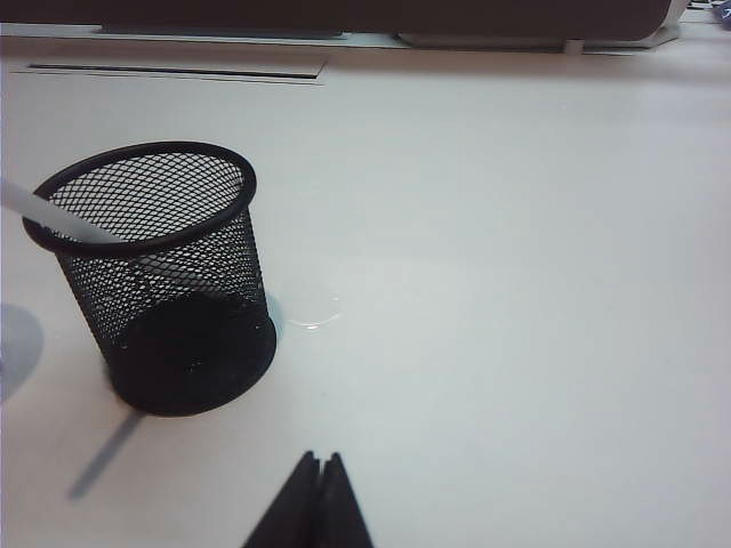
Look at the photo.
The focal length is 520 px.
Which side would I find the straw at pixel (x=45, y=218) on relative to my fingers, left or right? Left.
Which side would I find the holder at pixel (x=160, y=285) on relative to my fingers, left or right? Left.
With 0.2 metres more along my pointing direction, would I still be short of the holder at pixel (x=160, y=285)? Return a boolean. False
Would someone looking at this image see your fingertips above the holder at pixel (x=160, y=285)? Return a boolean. False.
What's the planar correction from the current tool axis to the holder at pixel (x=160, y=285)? Left by 0.078 metres, then down by 0.032 metres.
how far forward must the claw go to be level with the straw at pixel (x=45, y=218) Roughly 0.088 metres.
